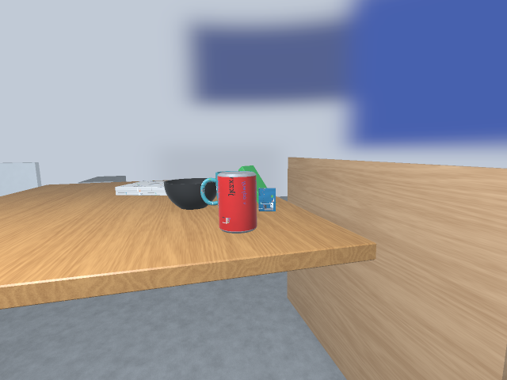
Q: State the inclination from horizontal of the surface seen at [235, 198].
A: 90 degrees
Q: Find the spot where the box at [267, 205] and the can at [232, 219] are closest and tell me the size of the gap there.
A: 118 mm
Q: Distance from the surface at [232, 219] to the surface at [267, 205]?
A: 197 mm
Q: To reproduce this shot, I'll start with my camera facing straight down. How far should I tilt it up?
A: 82 degrees
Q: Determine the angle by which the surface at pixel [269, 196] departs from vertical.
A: 0 degrees
